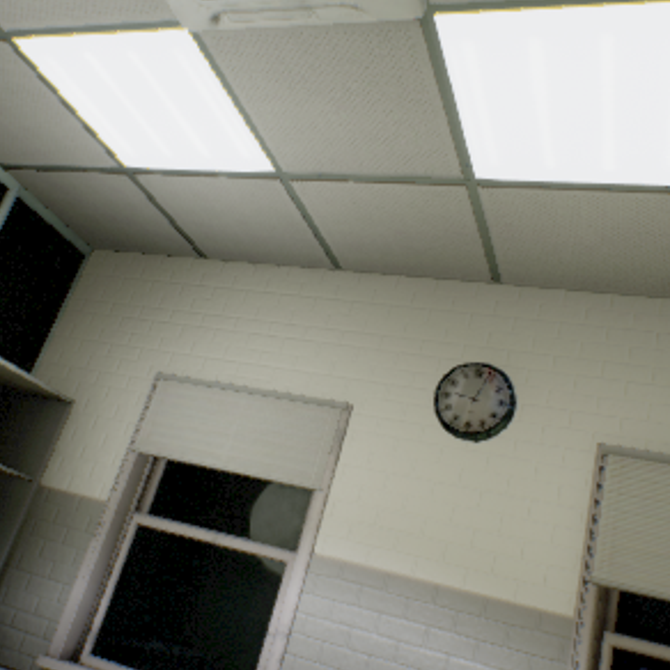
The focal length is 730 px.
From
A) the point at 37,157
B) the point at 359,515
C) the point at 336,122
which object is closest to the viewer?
the point at 336,122

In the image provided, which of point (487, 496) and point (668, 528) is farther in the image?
point (487, 496)

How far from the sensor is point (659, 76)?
2.53m

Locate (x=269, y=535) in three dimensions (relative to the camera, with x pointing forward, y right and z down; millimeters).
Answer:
(4238, -368, 1139)

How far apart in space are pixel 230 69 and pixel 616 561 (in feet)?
9.20

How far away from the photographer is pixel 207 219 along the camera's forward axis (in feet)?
14.7

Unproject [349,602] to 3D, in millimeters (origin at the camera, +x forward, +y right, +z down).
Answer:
(3755, 80, 1346)

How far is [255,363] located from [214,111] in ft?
5.45

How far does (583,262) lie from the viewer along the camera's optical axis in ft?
12.4

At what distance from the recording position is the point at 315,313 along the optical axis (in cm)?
458

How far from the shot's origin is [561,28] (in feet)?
8.07

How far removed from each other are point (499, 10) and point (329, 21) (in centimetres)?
61

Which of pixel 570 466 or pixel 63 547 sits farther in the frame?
pixel 63 547

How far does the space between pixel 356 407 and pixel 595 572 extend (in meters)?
1.52

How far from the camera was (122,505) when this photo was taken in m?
4.46

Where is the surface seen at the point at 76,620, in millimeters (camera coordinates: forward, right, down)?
(4213, -1444, 1598)

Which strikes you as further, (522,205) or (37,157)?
(37,157)

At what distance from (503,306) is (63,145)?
2652 millimetres

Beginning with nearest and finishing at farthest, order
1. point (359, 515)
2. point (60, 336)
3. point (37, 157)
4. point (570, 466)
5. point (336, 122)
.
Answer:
point (336, 122), point (570, 466), point (359, 515), point (37, 157), point (60, 336)

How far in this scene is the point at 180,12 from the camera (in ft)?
9.23

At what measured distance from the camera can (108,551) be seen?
4384 mm

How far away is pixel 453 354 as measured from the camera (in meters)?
4.16

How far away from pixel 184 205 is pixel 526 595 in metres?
2.85
